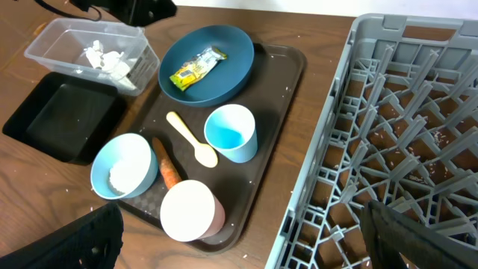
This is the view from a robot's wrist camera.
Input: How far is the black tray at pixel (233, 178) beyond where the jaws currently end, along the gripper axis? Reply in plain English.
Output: 26.6 centimeters more.
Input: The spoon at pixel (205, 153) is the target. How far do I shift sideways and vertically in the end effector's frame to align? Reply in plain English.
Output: The sideways and vertical offset from the gripper's axis to the spoon at pixel (205, 153) is 5.9 centimeters to the left and 14.2 centimeters down.
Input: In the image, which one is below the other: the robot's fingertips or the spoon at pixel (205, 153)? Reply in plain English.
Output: The robot's fingertips appear below the spoon at pixel (205, 153) in the image.
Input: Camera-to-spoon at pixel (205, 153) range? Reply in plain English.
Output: 43.4 centimeters, roughly.
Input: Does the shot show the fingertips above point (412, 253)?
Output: Yes.
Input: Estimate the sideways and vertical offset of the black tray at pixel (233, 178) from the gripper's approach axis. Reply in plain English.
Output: The gripper should go 0.7 centimeters to the left and 16.7 centimeters down.
